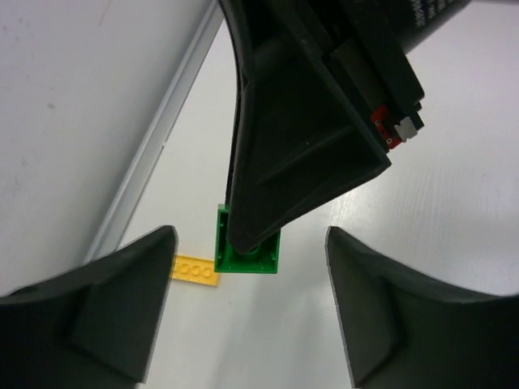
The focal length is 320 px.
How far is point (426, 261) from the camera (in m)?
0.385
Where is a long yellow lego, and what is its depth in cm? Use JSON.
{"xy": [190, 269], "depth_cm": 42.1}
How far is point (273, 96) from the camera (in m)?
0.117
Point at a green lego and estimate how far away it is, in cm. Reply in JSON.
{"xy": [260, 259], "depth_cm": 17.6}
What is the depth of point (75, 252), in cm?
46.8
